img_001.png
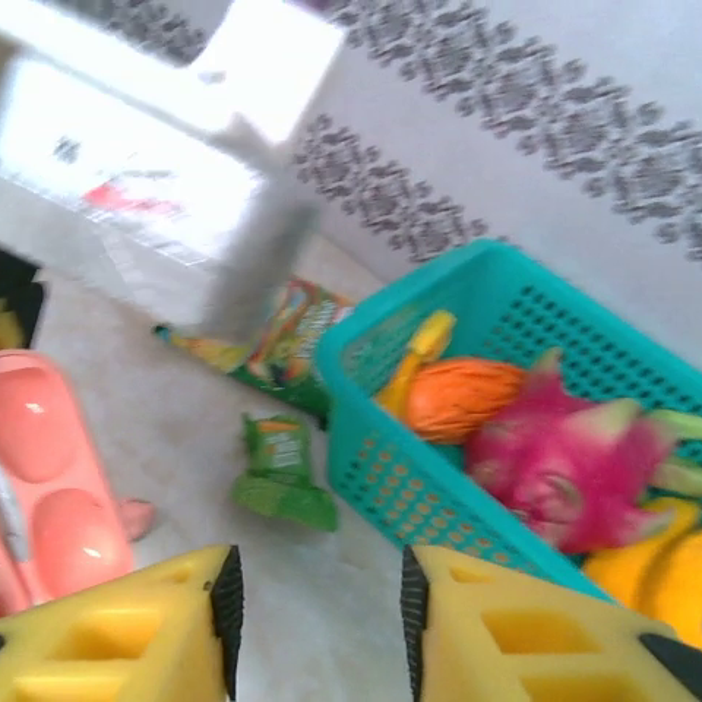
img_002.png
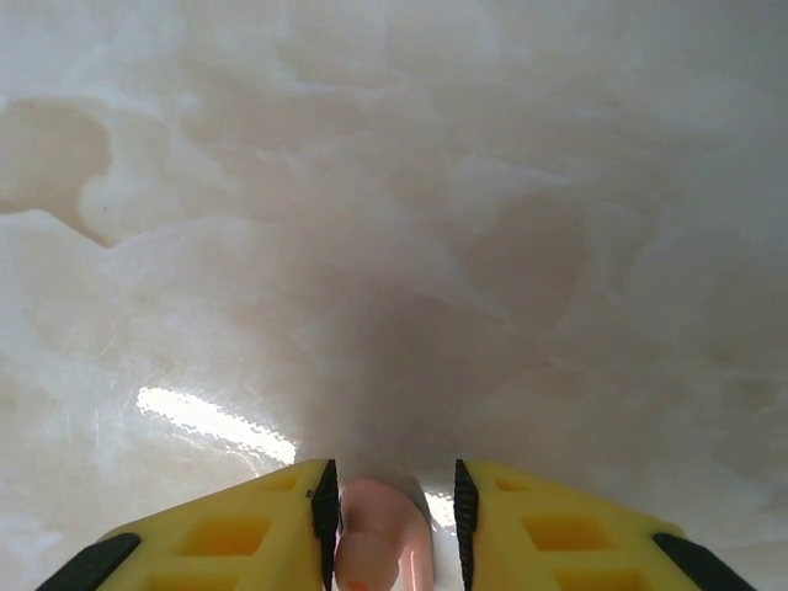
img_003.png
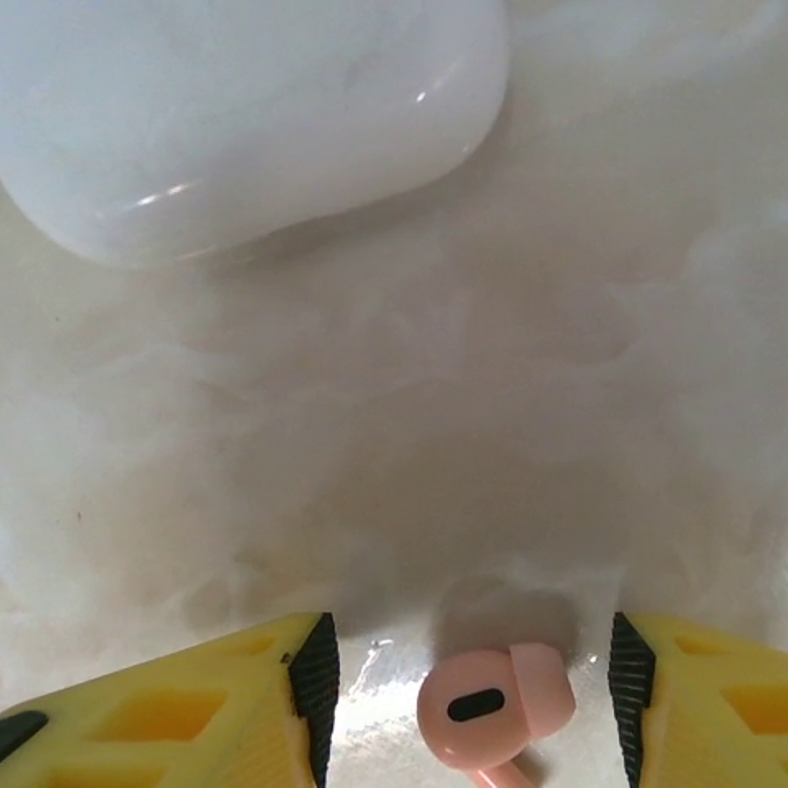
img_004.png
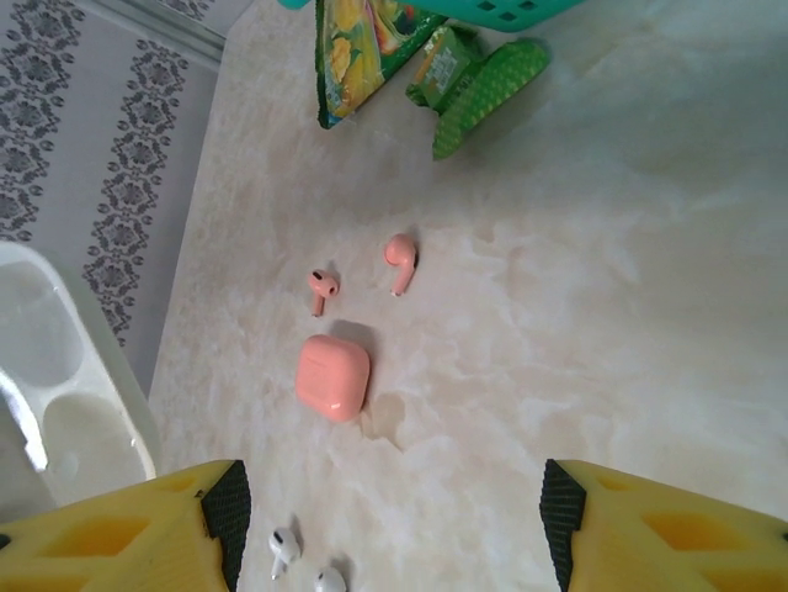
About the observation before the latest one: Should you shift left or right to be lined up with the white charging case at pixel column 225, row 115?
left
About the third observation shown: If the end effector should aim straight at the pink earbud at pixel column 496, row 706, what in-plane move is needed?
right by 0.003 metres; down by 0.006 metres
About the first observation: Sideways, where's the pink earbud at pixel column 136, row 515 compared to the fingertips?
left by 0.095 metres
